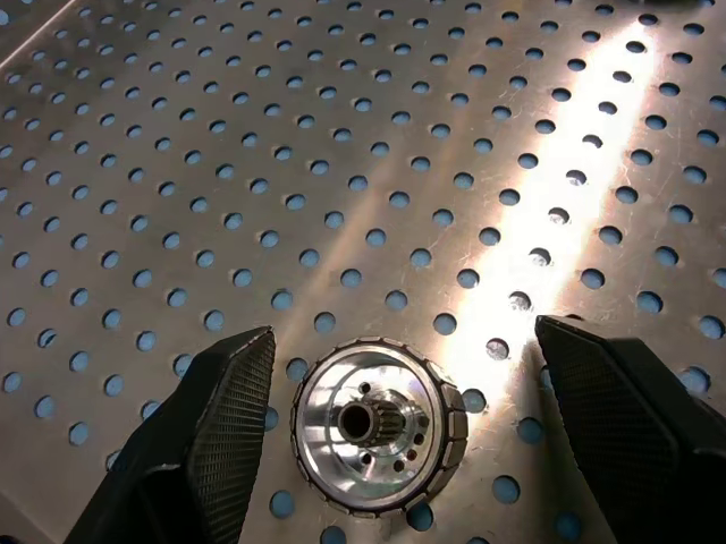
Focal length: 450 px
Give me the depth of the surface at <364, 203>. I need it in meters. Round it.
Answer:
0.15 m
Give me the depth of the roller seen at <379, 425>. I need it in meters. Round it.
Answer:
0.09 m
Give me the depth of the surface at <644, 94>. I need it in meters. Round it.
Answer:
0.15 m
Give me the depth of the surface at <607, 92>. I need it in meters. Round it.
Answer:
0.15 m
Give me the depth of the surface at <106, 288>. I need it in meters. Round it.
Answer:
0.15 m
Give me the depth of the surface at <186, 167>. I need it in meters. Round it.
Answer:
0.17 m
